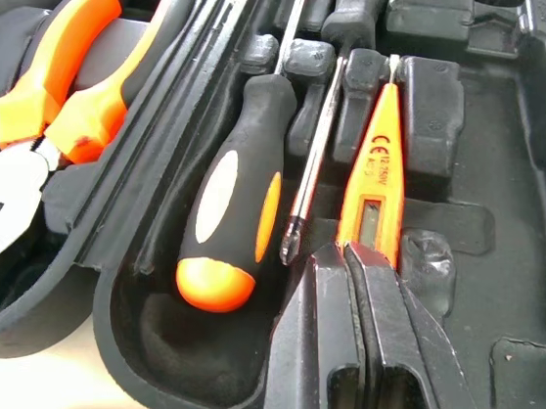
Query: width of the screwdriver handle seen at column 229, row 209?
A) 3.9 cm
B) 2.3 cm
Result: B
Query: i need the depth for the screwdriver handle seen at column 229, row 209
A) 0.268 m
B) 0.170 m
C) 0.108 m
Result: C
